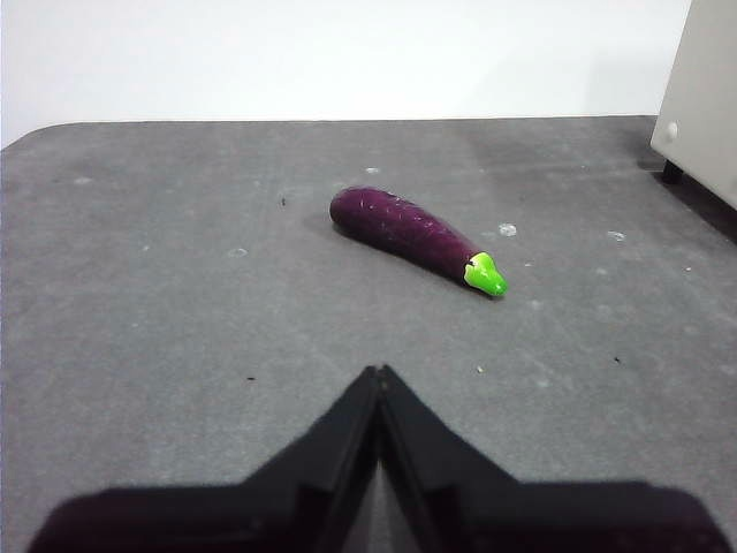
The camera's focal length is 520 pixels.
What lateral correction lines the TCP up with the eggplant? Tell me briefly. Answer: 2.8 cm to the right, more or less.
